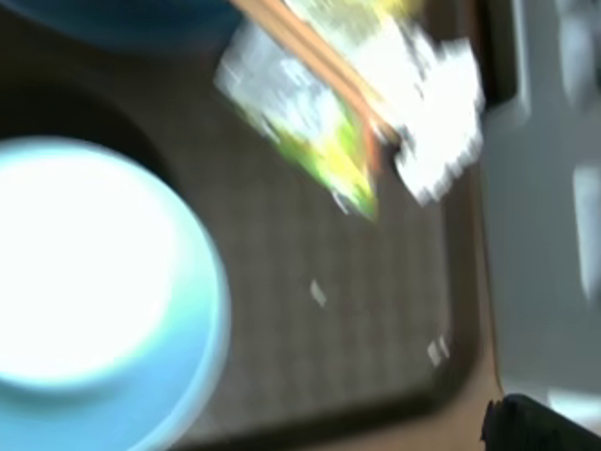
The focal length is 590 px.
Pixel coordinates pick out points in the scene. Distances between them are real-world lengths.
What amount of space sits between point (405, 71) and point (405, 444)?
19.3 centimetres

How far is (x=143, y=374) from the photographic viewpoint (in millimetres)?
235

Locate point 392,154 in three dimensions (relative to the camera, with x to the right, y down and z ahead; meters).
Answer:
(0.047, -0.037, 0.312)

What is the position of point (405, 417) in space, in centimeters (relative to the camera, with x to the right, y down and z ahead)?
(5.3, 9.9, 31.2)

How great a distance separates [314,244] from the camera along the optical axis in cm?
29.2

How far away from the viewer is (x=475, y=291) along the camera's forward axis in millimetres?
326

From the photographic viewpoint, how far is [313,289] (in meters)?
0.291

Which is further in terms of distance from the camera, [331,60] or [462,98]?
[462,98]

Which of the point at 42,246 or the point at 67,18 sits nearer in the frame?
the point at 67,18

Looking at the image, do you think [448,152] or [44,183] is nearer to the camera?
[44,183]

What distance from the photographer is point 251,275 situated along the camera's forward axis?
277mm

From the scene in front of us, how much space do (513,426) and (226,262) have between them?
193 mm

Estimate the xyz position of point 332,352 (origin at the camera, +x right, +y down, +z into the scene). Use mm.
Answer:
(15, 63, 296)

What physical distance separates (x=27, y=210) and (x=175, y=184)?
0.213 feet

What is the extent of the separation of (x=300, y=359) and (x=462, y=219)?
0.117m

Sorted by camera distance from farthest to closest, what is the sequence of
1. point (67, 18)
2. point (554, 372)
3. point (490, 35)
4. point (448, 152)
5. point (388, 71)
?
point (490, 35), point (554, 372), point (448, 152), point (388, 71), point (67, 18)

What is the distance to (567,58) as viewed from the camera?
29.1 cm

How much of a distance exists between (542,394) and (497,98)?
0.527 ft

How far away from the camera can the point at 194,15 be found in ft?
0.753

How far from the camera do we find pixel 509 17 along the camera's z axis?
0.315 metres

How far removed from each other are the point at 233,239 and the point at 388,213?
8.7 centimetres

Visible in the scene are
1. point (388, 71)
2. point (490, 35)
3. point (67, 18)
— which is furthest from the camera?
point (490, 35)

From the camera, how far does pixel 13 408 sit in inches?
8.55
